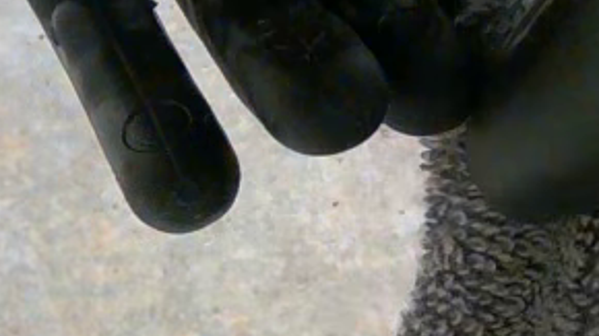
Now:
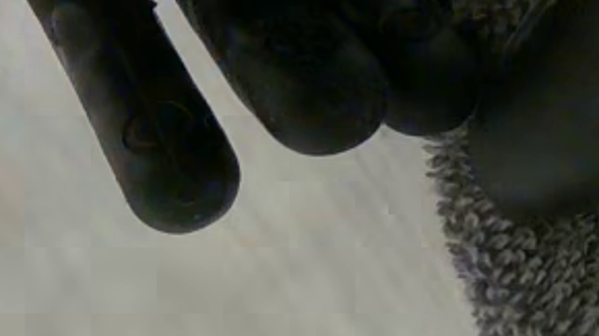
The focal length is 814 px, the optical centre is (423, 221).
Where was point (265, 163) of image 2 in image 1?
[408, 190]
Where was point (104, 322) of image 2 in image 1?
[228, 269]
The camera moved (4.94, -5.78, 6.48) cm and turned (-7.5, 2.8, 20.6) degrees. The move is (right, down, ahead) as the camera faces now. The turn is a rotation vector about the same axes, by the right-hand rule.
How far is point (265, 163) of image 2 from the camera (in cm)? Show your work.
Match in image 1: (408, 190)
Lens distortion: small
Corrected for the turn = (408, 190) rotated by (7.5, -2.8, -20.6) degrees = (339, 99)
Parallax in x = 339 − 265 = 74 px
Pixels from centre = 339 − 423 = -84 px
Depth = (focal length × move right − pixels from centre × move ahead) ÷ parallax = (814 × 4.94 − (-84) × 6.48) ÷ 74 = (4021.16 − (-544.32)) ÷ 74 = 4565.48 ÷ 74 = 61.7 cm
